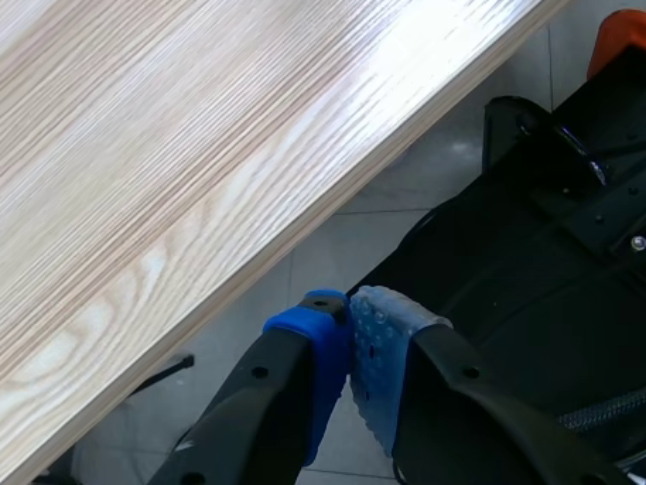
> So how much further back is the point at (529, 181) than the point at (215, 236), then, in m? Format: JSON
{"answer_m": 0.196}
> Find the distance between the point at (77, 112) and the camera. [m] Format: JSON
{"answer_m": 0.273}
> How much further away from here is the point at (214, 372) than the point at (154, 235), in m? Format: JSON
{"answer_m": 0.755}
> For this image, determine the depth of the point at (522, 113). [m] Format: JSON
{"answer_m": 0.431}
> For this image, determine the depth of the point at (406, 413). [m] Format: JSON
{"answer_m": 0.101}
